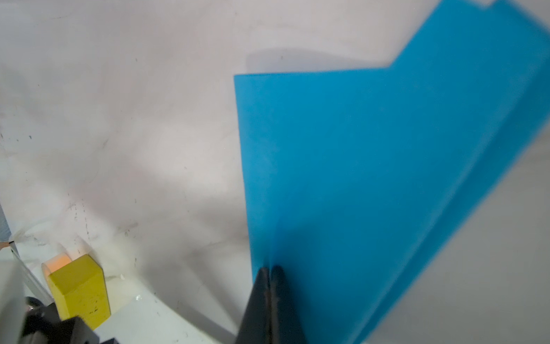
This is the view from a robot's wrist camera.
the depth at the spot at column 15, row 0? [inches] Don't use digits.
six inches
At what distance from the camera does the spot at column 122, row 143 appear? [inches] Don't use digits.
five inches
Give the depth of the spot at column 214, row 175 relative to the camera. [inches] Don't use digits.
four inches
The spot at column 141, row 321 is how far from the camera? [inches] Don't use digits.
eight inches
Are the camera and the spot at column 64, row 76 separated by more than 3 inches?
yes
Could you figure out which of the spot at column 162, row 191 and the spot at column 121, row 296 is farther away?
the spot at column 121, row 296
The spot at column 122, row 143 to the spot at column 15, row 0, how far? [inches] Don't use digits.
five inches
